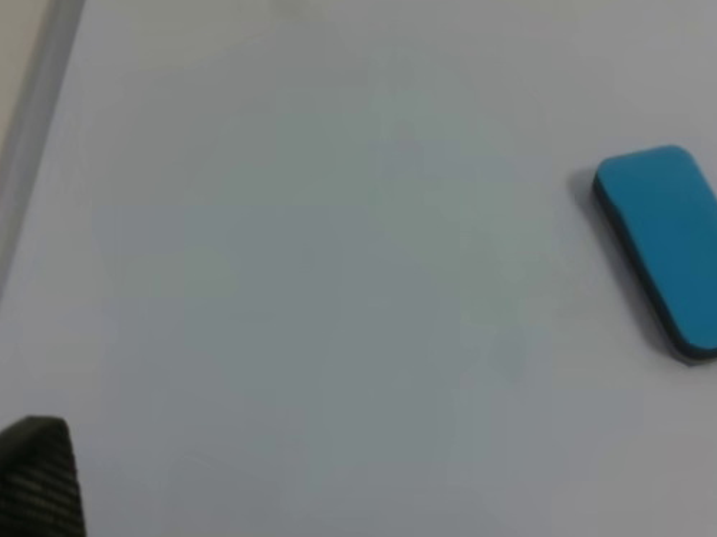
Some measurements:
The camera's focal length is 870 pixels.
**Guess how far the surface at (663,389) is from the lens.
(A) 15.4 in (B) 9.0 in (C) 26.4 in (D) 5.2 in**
A

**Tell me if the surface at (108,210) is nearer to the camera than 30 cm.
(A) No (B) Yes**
A

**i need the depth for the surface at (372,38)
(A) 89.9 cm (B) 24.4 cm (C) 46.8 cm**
C

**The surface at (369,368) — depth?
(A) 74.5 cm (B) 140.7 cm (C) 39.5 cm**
C

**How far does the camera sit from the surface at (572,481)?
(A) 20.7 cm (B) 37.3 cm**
B

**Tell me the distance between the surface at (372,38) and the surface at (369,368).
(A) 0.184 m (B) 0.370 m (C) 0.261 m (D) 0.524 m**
A

